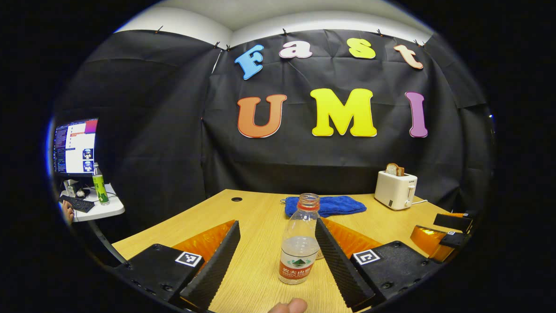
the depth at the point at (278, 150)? Approximately 0.738 m.
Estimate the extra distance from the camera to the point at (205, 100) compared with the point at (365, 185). Approximately 0.189 m.
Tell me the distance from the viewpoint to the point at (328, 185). Approximately 0.687 m.
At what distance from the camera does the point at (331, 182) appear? Approximately 0.681 m.
